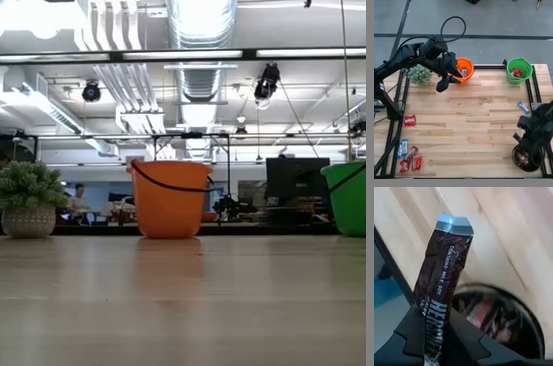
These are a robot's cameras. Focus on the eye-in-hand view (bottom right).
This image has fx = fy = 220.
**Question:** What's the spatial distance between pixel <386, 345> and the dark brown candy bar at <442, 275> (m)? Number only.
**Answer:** 0.034

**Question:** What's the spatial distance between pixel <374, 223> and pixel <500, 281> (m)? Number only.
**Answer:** 0.262

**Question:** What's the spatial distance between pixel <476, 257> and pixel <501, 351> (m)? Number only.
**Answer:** 0.311

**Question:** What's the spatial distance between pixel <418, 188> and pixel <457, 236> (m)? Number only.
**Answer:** 0.335

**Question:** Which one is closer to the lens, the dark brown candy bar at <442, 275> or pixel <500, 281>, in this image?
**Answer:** dark brown candy bar at <442, 275>

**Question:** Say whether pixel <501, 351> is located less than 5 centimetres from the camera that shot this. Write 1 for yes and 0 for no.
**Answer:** 0

